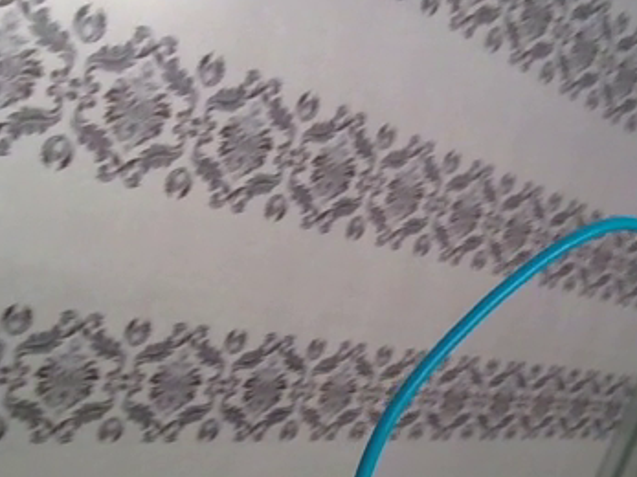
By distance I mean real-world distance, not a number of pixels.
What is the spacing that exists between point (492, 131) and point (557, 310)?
0.18m

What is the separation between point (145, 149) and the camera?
0.34 meters

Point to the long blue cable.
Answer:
(448, 340)

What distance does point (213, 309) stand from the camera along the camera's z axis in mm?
390

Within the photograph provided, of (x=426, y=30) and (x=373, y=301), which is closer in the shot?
(x=426, y=30)

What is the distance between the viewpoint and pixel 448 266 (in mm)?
489

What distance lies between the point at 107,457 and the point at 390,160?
0.756 ft

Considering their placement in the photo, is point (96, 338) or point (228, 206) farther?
point (228, 206)

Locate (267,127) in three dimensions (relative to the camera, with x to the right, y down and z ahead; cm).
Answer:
(-2.6, -5.6, 37.9)

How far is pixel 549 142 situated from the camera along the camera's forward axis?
0.51 metres

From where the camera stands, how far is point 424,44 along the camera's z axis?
42.4 centimetres

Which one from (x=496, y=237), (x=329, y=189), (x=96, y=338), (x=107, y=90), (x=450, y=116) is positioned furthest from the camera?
(x=496, y=237)

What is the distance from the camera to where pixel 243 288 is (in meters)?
0.40

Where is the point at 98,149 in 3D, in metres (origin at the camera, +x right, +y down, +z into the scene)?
(-0.098, -0.039, 0.331)

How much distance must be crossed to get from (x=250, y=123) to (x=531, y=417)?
383 mm

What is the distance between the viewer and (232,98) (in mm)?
363

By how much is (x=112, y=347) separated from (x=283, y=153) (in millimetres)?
133

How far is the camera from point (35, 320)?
0.34 m
